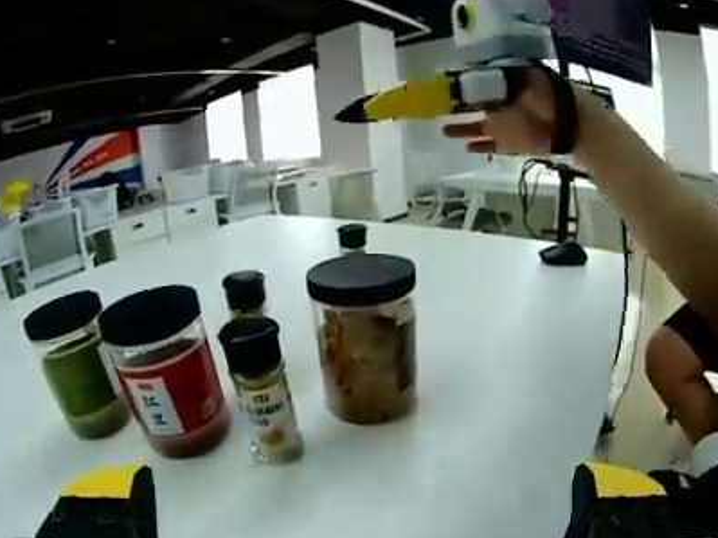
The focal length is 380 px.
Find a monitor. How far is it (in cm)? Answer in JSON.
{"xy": [574, 6], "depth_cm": 65.0}
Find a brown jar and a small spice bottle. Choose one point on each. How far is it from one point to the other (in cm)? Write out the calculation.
Brown jar: pixel (364, 340), depth ≈ 27.6 cm
Small spice bottle: pixel (258, 394), depth ≈ 24.1 cm
Offset in the image plane ≈ 7.8 cm
Depth offset = 27.6 - 24.1 = 3.5 cm
Total distance = √(offset in the image plane² + depth offset²) = √(7.8² + 3.5²) = 8.5 cm
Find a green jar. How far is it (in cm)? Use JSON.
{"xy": [71, 366], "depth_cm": 25.3}
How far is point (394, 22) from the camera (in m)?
3.975
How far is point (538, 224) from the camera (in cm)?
334.7
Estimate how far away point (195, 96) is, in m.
5.715
